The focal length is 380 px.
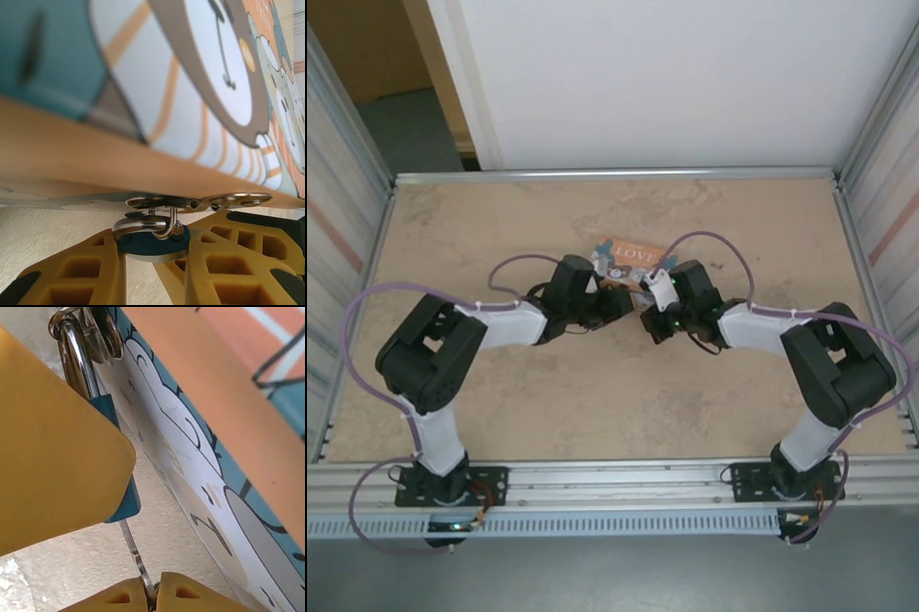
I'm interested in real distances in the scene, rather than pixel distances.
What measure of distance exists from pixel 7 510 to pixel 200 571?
0.273ft

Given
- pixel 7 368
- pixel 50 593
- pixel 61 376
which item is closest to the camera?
pixel 7 368

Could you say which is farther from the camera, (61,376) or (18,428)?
(61,376)

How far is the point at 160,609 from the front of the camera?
7.4 centimetres

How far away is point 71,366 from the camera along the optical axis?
8.2 cm

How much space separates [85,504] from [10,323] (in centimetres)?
13.4

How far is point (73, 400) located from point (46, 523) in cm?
2.1

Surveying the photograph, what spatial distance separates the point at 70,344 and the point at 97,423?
0.079ft

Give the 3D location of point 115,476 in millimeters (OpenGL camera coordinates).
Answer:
(-7, -3, -76)

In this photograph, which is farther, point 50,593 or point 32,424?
point 50,593

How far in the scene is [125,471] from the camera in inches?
3.06

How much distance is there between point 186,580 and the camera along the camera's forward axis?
0.290 ft

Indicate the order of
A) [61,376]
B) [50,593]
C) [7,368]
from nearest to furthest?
[7,368], [50,593], [61,376]

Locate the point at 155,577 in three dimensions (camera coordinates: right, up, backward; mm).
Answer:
(1, -39, -128)

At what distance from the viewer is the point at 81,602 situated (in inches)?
3.08

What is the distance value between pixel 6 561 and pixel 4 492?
99mm

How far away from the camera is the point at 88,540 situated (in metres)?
0.14

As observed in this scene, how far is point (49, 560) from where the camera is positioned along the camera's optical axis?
13.8 centimetres

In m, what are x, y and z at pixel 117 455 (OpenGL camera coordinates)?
(-0.007, 0.001, -0.074)

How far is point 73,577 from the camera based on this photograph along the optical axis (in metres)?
0.13

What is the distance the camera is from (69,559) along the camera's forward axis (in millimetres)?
137

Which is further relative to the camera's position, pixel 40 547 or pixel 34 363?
pixel 40 547

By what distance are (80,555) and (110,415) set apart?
2.84 inches
